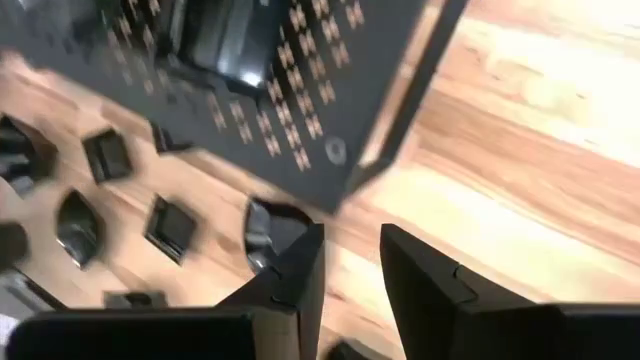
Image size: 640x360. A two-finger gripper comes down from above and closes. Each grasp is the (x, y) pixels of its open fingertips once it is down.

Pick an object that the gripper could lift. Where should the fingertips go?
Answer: [[144, 220], [196, 258]]

